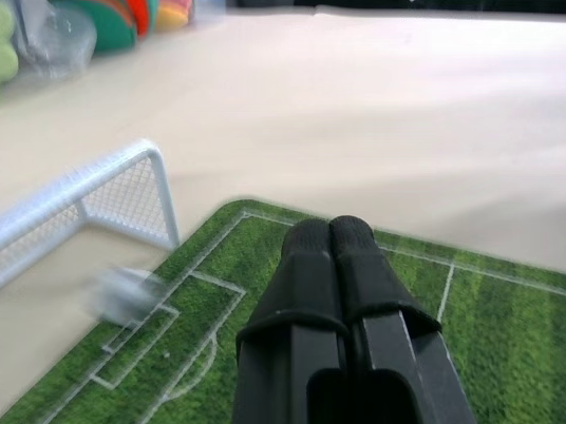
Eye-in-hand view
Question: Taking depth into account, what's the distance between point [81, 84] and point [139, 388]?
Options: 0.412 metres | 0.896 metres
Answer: 0.412 metres

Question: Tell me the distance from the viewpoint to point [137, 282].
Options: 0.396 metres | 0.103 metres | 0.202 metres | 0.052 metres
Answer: 0.202 metres

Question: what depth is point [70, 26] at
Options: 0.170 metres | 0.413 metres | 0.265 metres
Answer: 0.413 metres

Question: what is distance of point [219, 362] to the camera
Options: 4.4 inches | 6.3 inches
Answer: 6.3 inches

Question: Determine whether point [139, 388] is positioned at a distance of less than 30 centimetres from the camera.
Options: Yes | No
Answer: Yes

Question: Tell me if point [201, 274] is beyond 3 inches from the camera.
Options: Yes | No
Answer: Yes

